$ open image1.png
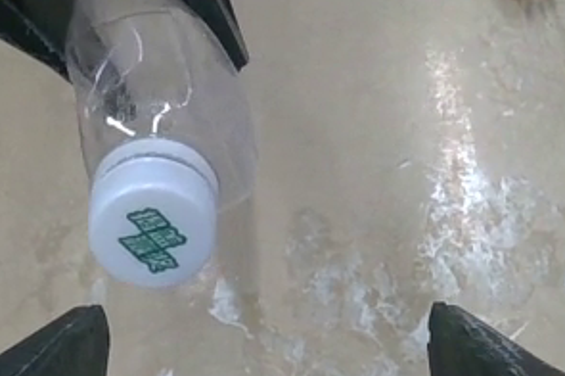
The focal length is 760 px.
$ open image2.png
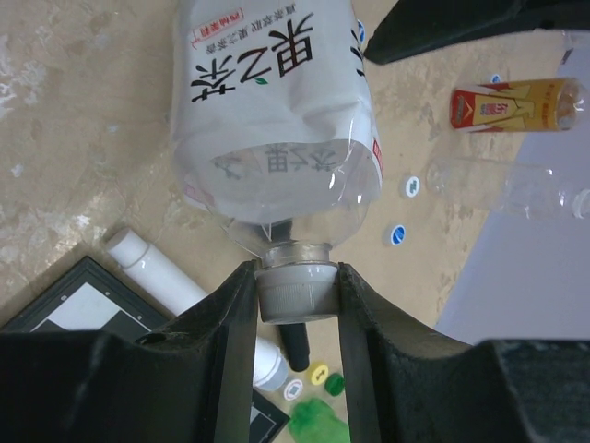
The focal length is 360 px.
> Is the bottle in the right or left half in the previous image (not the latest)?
left
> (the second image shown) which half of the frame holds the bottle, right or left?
right
